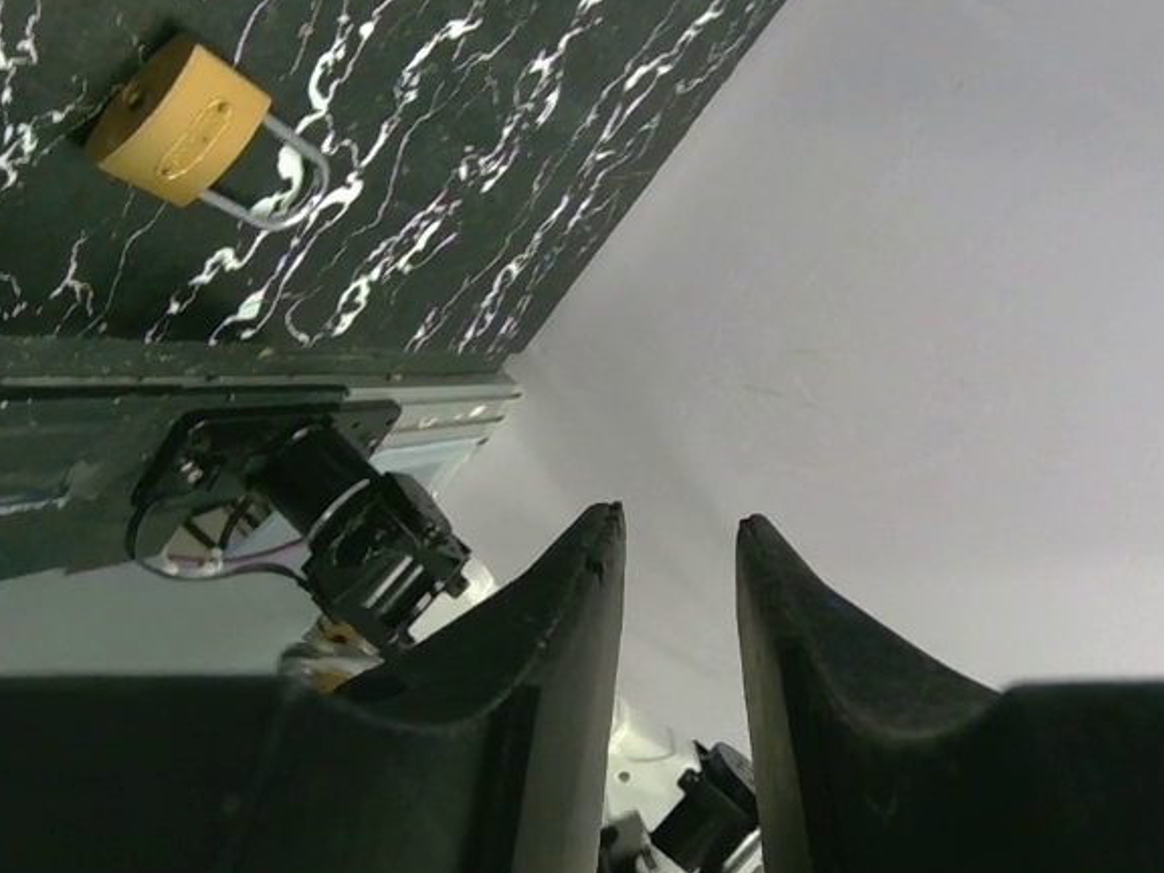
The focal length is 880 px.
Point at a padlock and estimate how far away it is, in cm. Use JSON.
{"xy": [178, 126], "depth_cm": 31.8}
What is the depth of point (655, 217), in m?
0.77
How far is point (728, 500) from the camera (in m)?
0.78
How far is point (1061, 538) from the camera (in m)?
0.71
